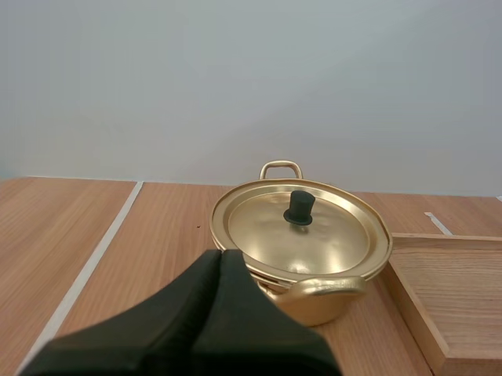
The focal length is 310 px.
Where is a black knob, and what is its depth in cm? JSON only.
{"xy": [302, 200], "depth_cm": 27.6}
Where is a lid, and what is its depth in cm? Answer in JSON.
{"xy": [299, 229], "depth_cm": 27.4}
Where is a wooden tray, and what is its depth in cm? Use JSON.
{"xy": [443, 280], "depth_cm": 32.6}
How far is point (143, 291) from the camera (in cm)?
29.4
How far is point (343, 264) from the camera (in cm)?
24.6
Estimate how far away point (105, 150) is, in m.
0.462
